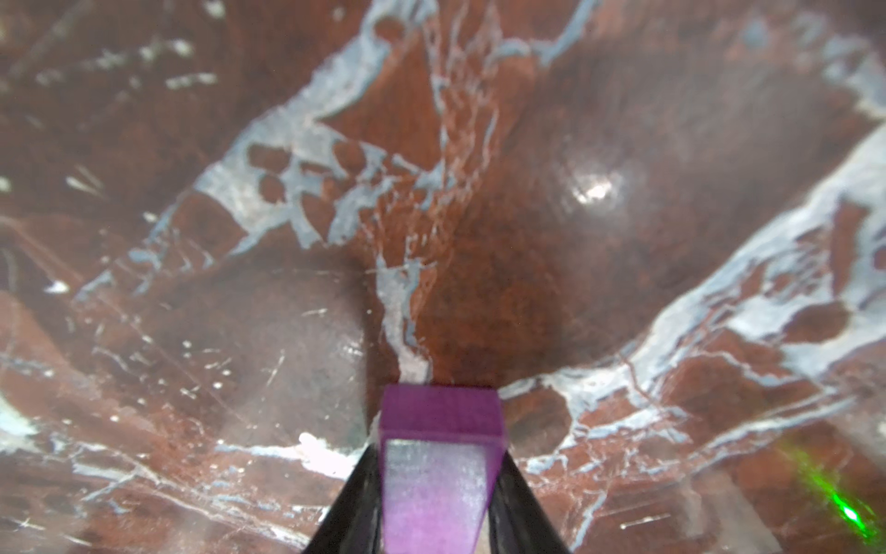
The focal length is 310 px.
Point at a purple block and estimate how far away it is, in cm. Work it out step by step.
Position in the image: (441, 425)
Opposite edges: (381, 469), (498, 469)
Apparent size = 498 - 381 = 117 px
Physical size ≈ 3.0 cm
Depth = focal length * physical size / apparent size = 310 * 3.0 / 117 = 7.9 cm
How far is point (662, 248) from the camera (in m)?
0.061
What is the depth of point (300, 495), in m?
0.109
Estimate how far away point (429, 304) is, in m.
0.068
